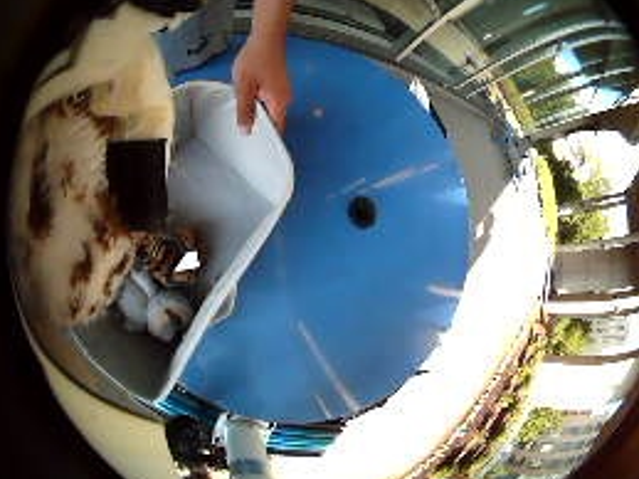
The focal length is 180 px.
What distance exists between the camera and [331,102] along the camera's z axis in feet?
1.253

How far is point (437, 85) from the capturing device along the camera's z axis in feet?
4.699

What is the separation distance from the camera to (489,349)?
2.316 meters

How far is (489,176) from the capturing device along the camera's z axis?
2156mm

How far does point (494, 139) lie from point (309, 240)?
4625 millimetres

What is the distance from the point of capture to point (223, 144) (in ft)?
0.883

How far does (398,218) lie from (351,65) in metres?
0.491

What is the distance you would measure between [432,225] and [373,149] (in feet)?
0.950

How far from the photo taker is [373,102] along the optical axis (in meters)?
0.425

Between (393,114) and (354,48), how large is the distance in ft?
4.092

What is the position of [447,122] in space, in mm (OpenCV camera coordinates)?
(1627, -1476, 1720)

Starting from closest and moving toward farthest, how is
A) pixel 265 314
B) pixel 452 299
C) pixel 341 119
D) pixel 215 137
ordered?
1. pixel 215 137
2. pixel 265 314
3. pixel 341 119
4. pixel 452 299

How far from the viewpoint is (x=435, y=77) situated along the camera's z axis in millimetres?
1405

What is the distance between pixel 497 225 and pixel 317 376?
3.481 m

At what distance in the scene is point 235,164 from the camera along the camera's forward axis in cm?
28.5

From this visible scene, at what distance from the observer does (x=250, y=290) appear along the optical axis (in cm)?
32.4

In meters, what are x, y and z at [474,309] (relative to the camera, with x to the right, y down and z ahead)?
(2.148, 1.087, 2.017)

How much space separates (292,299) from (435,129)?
0.711 metres

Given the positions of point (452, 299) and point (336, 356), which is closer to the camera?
point (336, 356)

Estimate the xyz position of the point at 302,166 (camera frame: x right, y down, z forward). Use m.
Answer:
(-0.038, -0.145, 0.358)

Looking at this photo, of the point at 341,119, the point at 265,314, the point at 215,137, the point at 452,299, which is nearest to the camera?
the point at 215,137

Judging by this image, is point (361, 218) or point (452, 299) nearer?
point (361, 218)

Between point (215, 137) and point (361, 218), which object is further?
point (361, 218)
